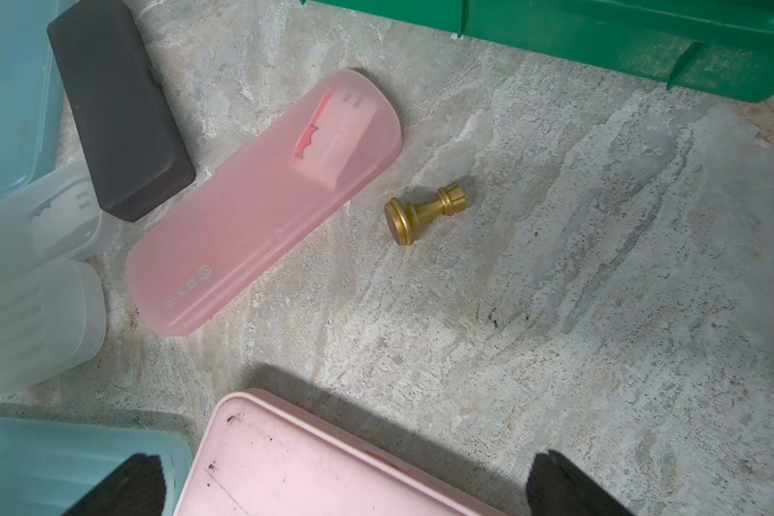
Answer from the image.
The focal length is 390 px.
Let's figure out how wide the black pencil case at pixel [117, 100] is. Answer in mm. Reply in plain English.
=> The black pencil case at pixel [117, 100] has a width of 74 millimetres.
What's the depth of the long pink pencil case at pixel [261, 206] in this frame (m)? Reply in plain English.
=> From the lens, the long pink pencil case at pixel [261, 206] is about 0.254 metres away.
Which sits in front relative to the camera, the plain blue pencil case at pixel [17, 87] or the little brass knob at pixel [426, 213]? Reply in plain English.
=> Between the plain blue pencil case at pixel [17, 87] and the little brass knob at pixel [426, 213], the lens is nearest to the little brass knob.
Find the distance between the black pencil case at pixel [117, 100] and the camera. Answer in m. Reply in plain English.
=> The black pencil case at pixel [117, 100] has a depth from the camera of 0.292 metres.
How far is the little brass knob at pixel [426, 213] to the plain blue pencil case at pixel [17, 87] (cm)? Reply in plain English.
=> In the real scene, the little brass knob at pixel [426, 213] and the plain blue pencil case at pixel [17, 87] are separated by 37.1 centimetres, point to point.
